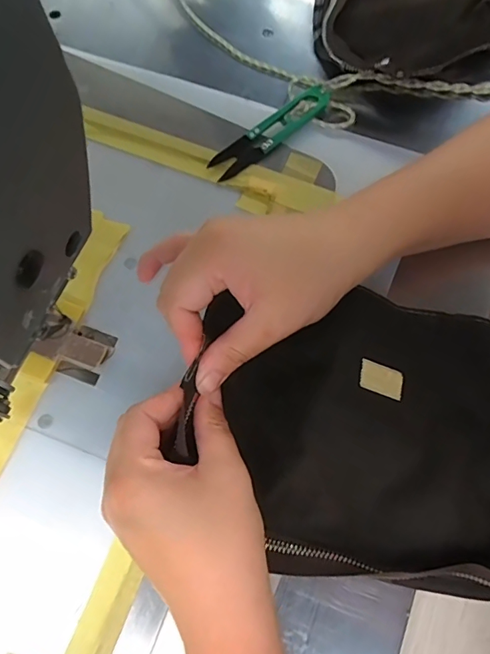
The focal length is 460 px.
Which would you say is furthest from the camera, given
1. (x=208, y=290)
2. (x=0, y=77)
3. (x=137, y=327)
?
(x=137, y=327)

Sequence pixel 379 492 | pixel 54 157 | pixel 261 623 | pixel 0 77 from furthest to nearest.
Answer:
pixel 379 492 → pixel 261 623 → pixel 54 157 → pixel 0 77

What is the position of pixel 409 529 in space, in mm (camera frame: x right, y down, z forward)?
(92, 114, 250)

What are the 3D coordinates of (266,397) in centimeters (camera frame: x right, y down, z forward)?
(1.3, 4.3, 27.1)

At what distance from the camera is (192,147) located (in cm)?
35.3

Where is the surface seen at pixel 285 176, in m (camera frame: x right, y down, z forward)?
(0.030, -0.107, 0.343)

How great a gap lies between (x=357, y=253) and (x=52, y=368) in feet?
0.64

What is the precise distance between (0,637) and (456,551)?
25.1cm

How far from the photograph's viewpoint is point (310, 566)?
0.23m

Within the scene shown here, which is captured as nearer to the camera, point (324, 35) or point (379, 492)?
point (379, 492)

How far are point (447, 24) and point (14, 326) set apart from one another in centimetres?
34.7

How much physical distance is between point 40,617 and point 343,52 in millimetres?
422

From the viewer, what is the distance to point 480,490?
0.26 metres

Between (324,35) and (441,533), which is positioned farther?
(324,35)

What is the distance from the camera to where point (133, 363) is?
0.29 m

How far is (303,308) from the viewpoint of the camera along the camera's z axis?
0.23 metres

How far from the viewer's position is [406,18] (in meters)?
0.35

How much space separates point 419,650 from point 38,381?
0.885ft

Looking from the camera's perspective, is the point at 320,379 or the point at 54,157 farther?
the point at 320,379

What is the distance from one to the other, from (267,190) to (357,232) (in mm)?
117

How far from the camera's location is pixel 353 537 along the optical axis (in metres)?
0.25

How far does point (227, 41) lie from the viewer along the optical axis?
0.40 meters

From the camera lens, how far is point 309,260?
0.761ft
